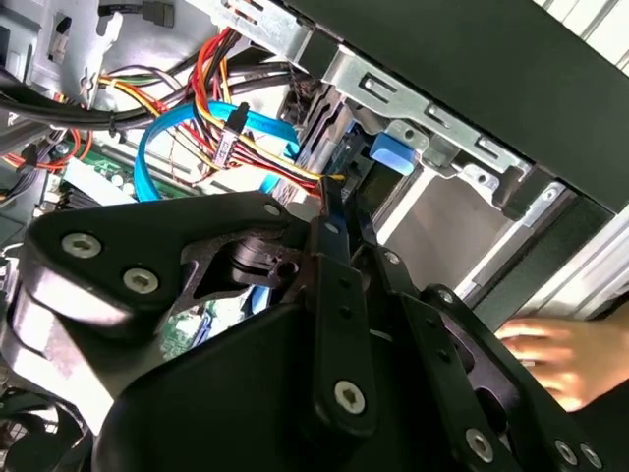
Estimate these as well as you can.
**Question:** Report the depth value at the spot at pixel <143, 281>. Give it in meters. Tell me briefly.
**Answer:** Estimated at 0.071 m.

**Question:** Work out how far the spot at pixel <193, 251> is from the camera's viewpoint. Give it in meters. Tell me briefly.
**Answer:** The depth is 0.087 m.

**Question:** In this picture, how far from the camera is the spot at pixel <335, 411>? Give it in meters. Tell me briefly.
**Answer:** About 0.061 m.

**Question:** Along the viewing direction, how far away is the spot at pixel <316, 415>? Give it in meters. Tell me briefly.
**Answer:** Somewhere near 0.060 m.

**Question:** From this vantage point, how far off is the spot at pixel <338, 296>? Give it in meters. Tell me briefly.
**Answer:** The spot at pixel <338, 296> sits about 0.087 m away.

